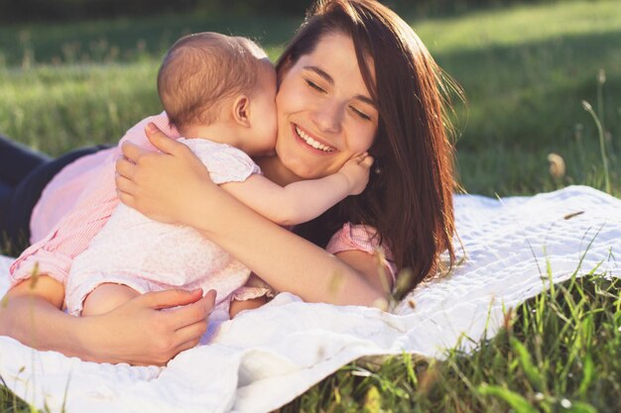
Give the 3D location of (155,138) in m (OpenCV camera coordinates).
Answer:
(-0.47, -0.21, 2.61)

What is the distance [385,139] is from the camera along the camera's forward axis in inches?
115

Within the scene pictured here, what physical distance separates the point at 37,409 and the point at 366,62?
1462mm

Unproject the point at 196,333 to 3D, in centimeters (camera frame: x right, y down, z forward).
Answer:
(-31, 34, 234)

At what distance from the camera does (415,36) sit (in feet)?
9.75

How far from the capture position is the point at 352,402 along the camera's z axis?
2.02 meters

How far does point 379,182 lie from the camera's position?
3.04m

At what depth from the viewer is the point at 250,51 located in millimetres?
2756

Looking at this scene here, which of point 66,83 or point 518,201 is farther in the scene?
point 66,83

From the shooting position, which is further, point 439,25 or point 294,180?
point 439,25

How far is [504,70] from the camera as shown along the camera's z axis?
24.7 feet

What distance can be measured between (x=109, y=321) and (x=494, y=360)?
1029 mm

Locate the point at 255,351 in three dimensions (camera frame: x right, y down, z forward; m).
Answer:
(-0.14, 0.36, 2.17)

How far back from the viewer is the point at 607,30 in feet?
36.6

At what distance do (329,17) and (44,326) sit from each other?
1393mm

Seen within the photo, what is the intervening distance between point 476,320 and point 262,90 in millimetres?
1008

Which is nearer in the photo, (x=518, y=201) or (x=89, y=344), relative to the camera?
(x=89, y=344)

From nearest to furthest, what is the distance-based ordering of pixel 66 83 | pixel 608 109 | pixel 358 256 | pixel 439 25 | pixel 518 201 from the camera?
pixel 358 256 → pixel 518 201 → pixel 608 109 → pixel 66 83 → pixel 439 25

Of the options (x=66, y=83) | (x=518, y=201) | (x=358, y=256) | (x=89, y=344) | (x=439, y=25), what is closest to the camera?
(x=89, y=344)

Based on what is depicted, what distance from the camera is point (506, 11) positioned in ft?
54.4

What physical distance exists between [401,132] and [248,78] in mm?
532

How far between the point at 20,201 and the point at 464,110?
3.61 metres

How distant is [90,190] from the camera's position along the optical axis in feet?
10.3
